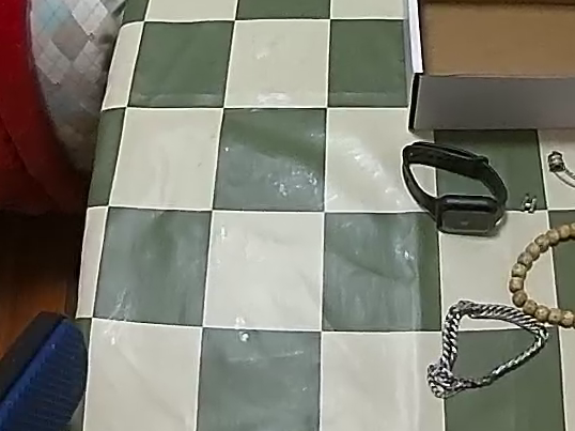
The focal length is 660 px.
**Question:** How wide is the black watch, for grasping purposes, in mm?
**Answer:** 67

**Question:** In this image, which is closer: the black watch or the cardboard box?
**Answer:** black watch

